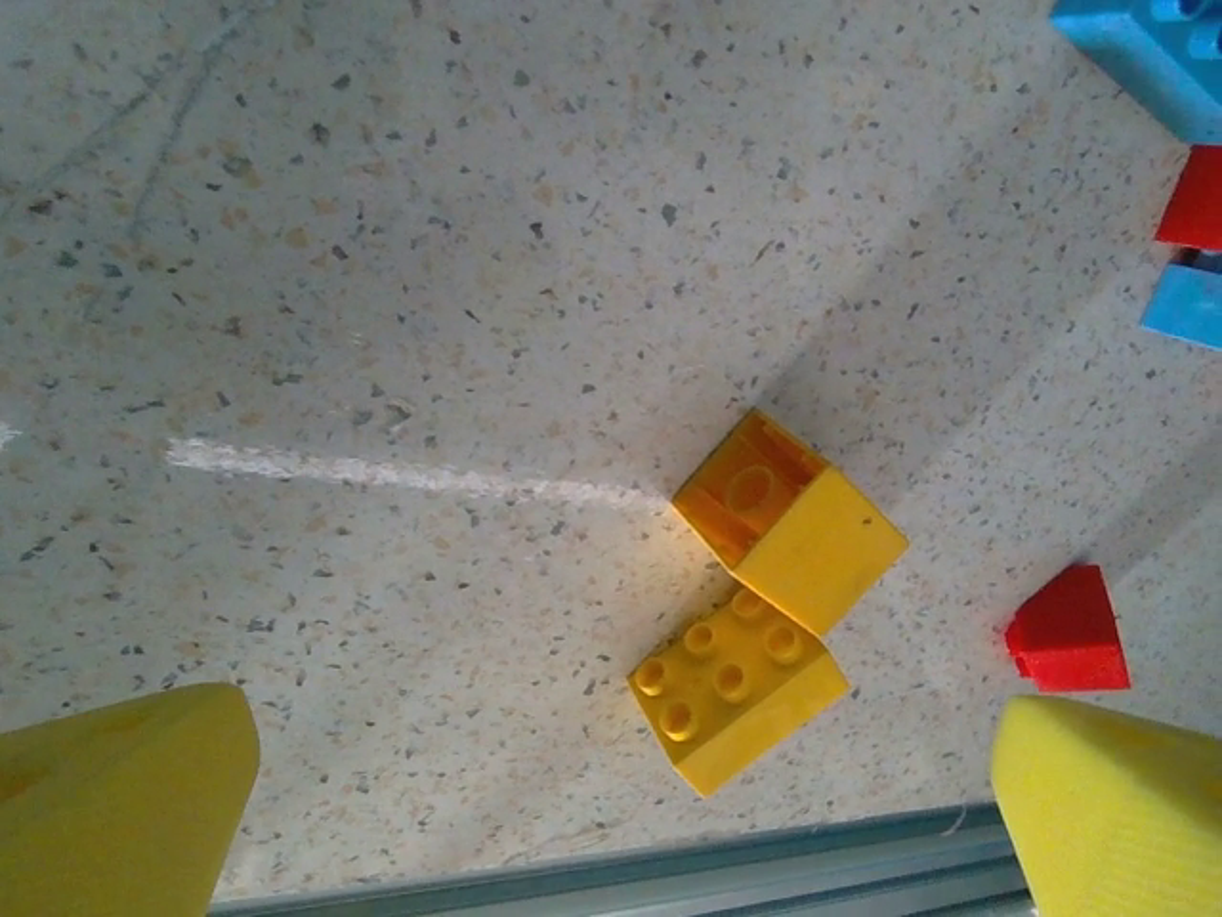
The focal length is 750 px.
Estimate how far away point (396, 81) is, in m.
0.124
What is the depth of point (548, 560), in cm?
17.9
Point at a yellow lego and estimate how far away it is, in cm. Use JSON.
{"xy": [745, 677], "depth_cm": 18.3}
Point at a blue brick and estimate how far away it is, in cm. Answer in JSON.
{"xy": [1186, 304], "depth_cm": 20.6}
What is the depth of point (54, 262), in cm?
11.8
